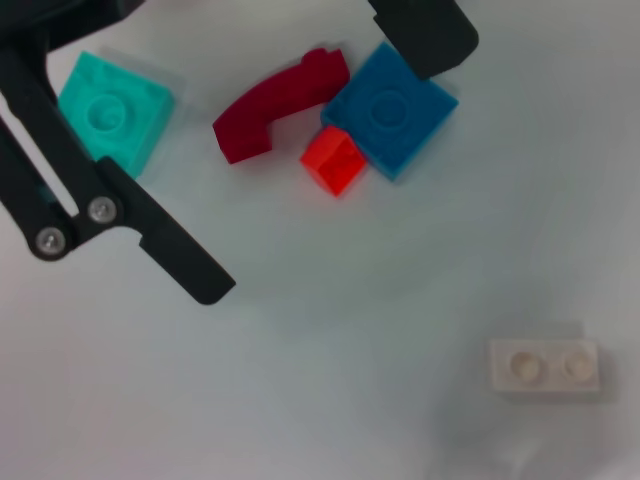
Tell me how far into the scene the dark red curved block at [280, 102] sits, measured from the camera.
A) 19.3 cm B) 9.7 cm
A
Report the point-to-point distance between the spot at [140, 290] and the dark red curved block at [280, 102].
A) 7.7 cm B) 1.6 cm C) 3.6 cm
A
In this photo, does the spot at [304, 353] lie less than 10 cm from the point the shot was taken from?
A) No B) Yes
A
